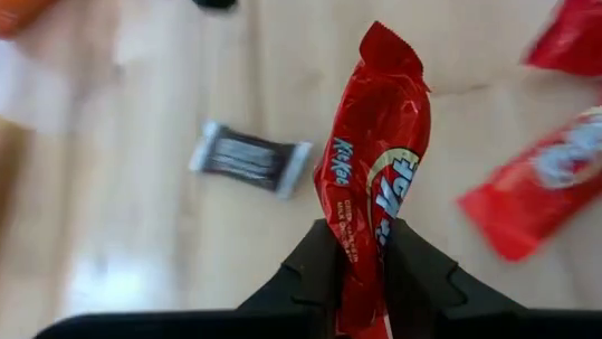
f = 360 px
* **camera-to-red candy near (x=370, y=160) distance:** 9.6 cm.
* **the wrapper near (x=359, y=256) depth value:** 8.9 cm.
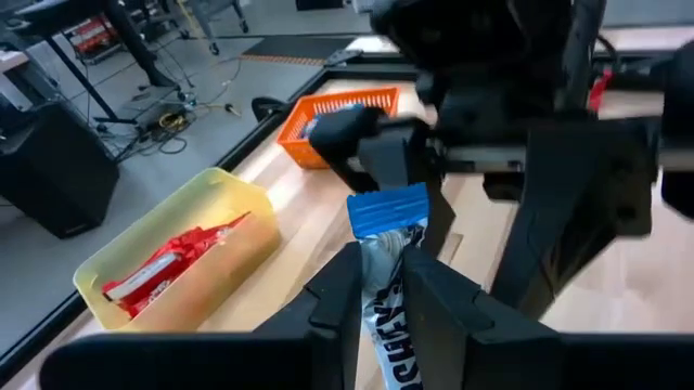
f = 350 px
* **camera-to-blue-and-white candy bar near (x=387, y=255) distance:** 10.3 cm.
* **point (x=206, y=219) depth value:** 44.7 cm.
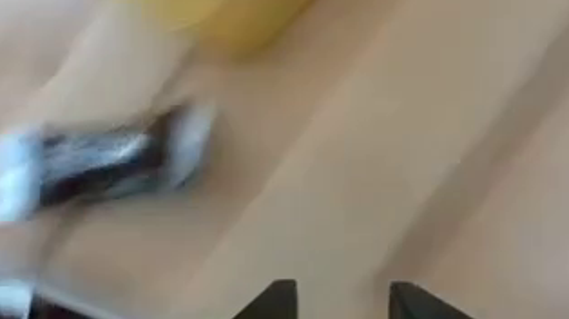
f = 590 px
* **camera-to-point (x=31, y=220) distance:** 19.7 cm.
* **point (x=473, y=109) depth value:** 17.6 cm.
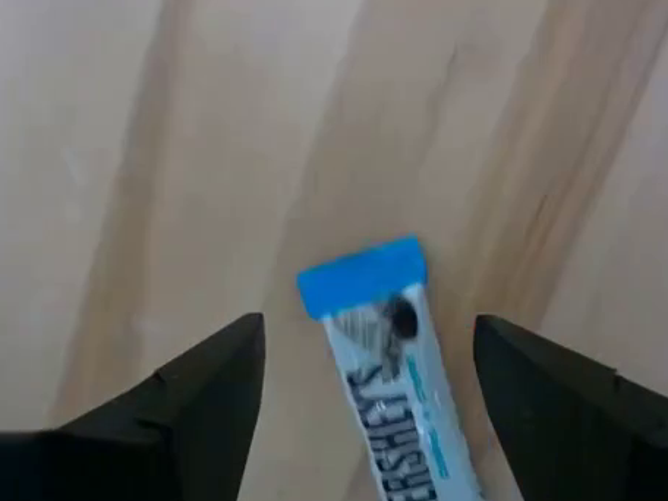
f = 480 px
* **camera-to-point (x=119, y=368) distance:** 13.4 cm.
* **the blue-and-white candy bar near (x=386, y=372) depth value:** 12.6 cm.
